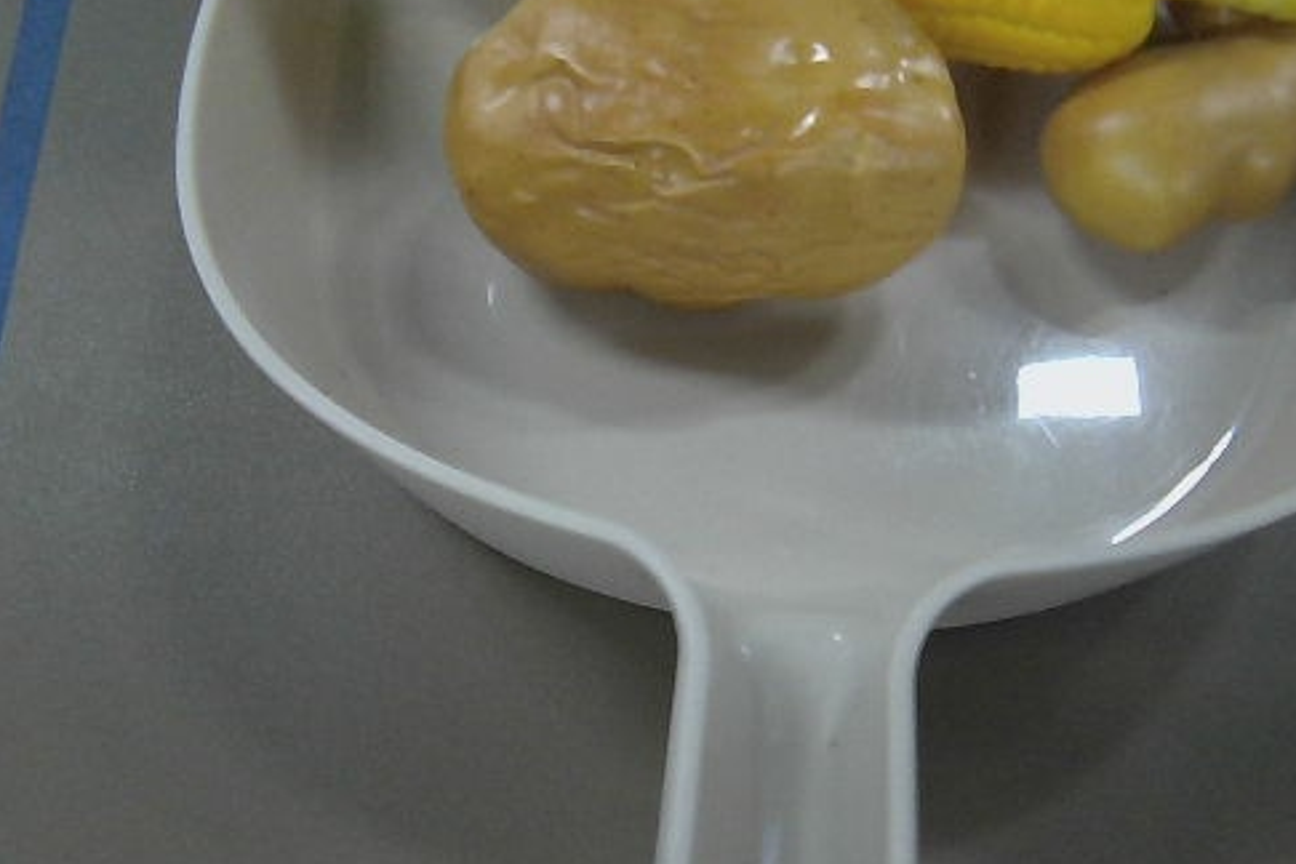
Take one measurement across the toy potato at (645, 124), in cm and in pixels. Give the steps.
Actual size ~ 8.6 cm
Edges: (446, 124), (964, 124)
Size in the image = 964 - 446 = 518 px
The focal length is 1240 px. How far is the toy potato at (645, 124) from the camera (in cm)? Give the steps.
Depth = focal length * actual size / size in the image = 1240 * 8.6 / 518 = 20.6 cm
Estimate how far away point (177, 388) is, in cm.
24.2
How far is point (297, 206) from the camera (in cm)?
24.3
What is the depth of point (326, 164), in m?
0.251
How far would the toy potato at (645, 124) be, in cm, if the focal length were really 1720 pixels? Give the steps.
Depth = focal length * actual size / size in the image = 1720 * 8.6 / 518 = 28.6 cm
